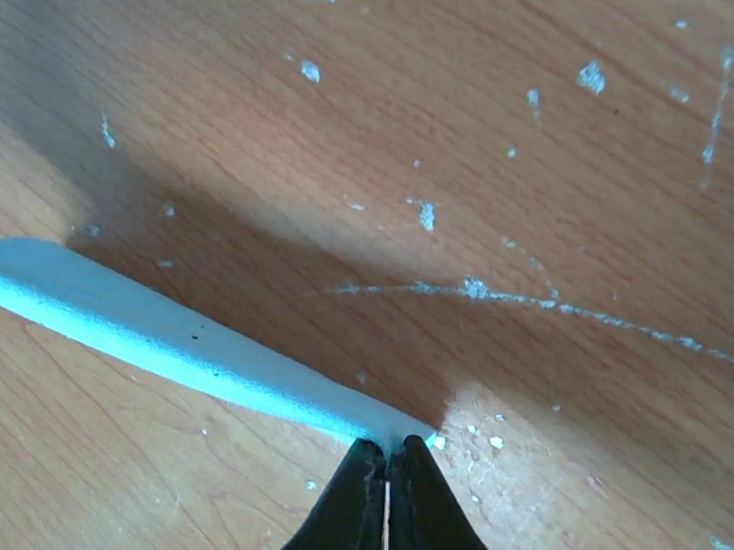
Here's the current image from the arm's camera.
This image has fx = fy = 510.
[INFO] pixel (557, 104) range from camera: 0.11 m
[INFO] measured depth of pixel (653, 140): 0.10 m
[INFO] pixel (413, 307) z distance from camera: 0.13 m
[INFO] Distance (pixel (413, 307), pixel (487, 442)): 0.04 m
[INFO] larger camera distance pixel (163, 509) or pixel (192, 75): Pixel (163, 509)
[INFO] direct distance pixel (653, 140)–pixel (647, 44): 0.02 m
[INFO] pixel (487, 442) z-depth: 0.12 m
